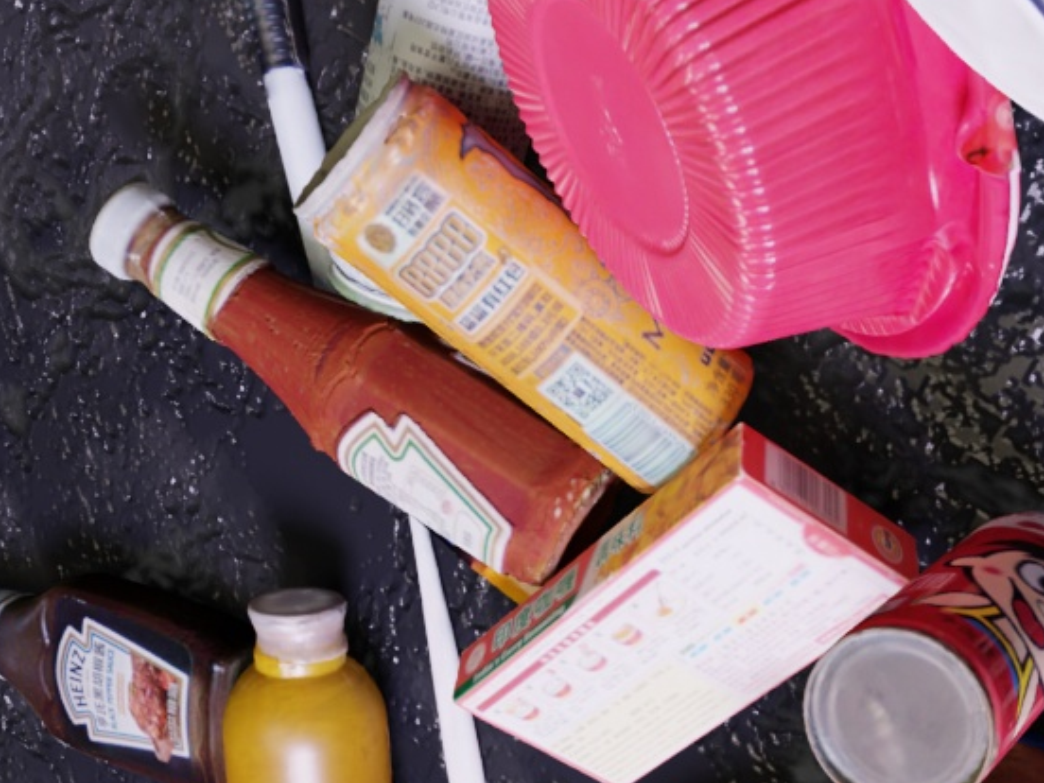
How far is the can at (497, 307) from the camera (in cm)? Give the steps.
Edges: (341, 139), (700, 448)
True span: about 15.0 cm
Span in pixels = sqrt((700 - 341)^2 + (448 - 139)^2) = 474 px
Focal length: about 1740 px
Depth = focal length * true span / span in pixels = 1740 * 15.0 / 474 = 55.1 cm
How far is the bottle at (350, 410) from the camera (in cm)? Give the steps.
Edges: (98, 211), (576, 534)
True span: about 20.3 cm
Span in pixels = sqrt((576 - 98)^2 + (534 - 211)^2) = 577 px
Depth = focal length * true span / span in pixels = 1740 * 20.3 / 577 = 61.2 cm
